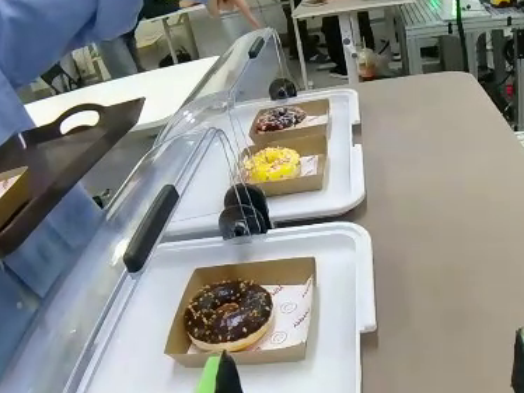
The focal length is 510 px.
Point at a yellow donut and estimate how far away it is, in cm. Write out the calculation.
Location: (272, 162)
Edges: (244, 168), (299, 160)
Size in the image = √((299 - 244)² + (168 - 160)²) = 56 px
Real size ≈ 8.4 cm
Depth = focal length · real size / size in the image = 510 · 8.4 / 56 = 76.5 cm
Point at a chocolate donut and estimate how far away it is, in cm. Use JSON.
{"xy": [229, 315], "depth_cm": 49.1}
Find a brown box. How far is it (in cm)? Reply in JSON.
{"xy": [285, 343], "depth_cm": 48.0}
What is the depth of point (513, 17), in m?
2.214
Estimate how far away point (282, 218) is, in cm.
64.6
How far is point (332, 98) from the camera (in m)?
1.001
